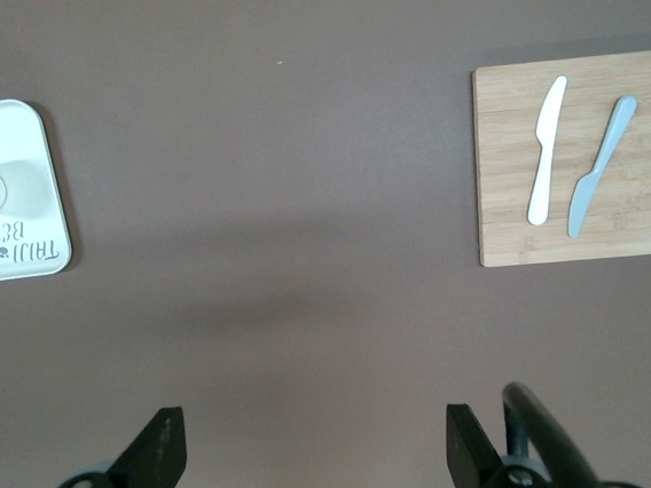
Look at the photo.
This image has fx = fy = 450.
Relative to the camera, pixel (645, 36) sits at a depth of 0.50 m.
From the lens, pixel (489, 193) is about 0.53 m away.
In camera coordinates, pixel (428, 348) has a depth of 0.58 m.
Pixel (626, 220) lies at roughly 0.52 m from the camera.
